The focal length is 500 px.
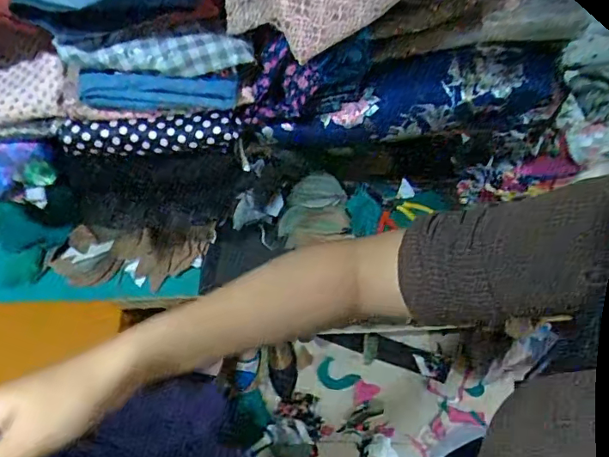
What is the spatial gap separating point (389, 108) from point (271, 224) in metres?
0.342

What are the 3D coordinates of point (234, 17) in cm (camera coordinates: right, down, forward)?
(-8.2, -24.5, 57.7)

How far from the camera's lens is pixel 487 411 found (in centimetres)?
125.2

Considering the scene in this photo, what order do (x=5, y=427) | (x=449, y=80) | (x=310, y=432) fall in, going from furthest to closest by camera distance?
1. (x=310, y=432)
2. (x=449, y=80)
3. (x=5, y=427)

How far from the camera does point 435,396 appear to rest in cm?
129.4

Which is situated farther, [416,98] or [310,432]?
[310,432]

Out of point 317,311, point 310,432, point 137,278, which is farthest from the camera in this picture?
point 310,432

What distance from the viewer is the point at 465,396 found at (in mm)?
1284

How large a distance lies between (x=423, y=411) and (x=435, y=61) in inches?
36.97

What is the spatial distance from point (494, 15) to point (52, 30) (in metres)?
0.532

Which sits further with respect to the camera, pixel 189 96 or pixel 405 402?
pixel 405 402

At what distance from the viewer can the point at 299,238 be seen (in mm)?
922

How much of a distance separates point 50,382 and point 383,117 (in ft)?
1.739

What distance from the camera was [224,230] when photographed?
3.081 feet

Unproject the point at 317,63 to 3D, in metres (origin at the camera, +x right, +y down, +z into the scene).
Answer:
(0.017, -0.217, 0.650)

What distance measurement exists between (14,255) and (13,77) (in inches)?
16.15

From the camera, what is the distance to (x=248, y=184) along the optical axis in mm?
892

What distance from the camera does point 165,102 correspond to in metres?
0.624

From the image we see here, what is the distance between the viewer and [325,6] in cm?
52.2

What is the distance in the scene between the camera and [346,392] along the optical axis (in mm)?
1325

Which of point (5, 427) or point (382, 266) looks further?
point (382, 266)

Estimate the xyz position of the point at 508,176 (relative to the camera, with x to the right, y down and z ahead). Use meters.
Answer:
(0.382, -0.098, 0.931)

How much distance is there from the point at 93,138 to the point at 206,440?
2.856 ft
